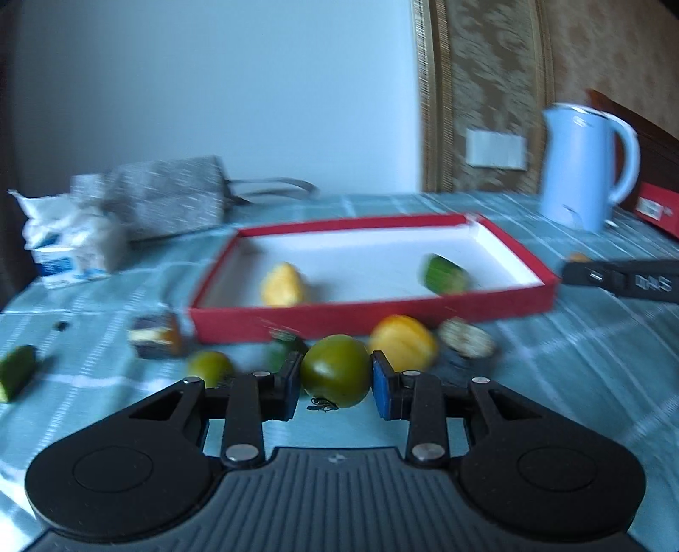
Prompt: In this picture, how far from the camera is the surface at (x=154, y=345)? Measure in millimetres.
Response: 205

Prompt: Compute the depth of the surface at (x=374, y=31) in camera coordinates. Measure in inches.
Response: 23.6

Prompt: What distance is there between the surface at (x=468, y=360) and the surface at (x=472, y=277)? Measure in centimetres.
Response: 15.9

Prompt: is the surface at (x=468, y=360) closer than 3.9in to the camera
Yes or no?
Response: No

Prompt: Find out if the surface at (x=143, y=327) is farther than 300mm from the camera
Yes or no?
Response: No

